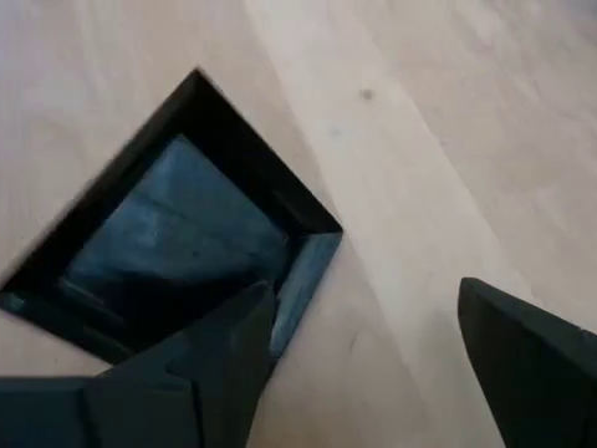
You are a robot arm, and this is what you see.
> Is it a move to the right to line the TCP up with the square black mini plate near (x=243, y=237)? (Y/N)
N
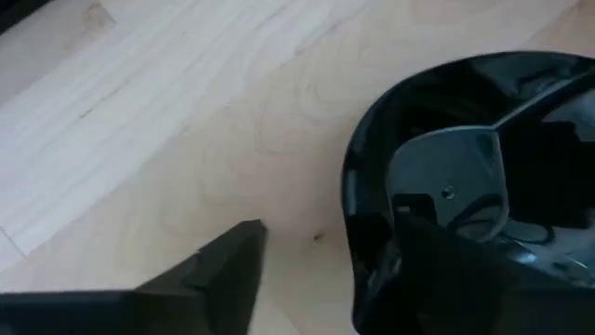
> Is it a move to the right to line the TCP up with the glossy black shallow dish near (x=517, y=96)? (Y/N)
Y
